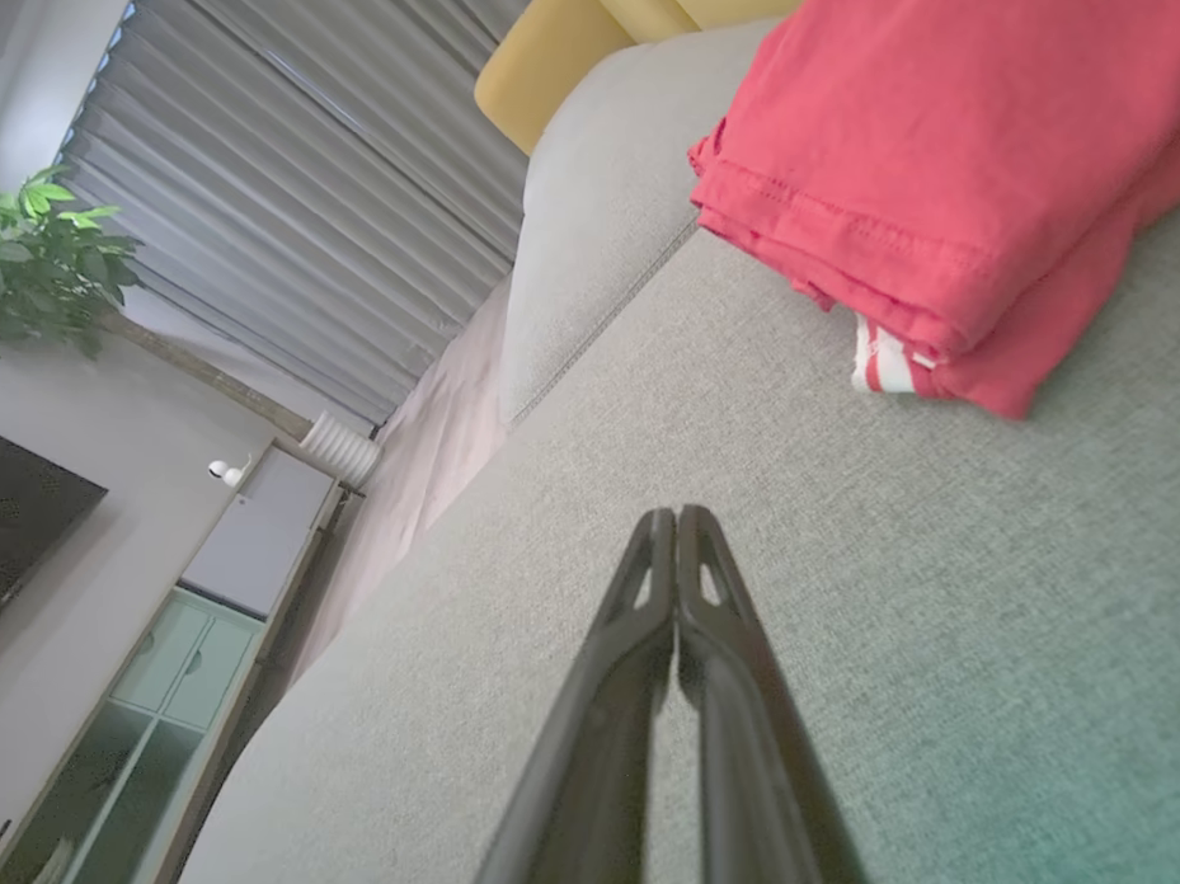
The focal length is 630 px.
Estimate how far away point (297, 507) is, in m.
2.732
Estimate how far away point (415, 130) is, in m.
3.208
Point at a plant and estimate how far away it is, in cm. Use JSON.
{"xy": [33, 262], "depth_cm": 251.8}
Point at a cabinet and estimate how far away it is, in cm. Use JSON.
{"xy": [175, 656], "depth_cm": 196.9}
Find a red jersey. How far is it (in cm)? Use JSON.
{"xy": [998, 161], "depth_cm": 14.4}
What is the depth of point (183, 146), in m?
3.086
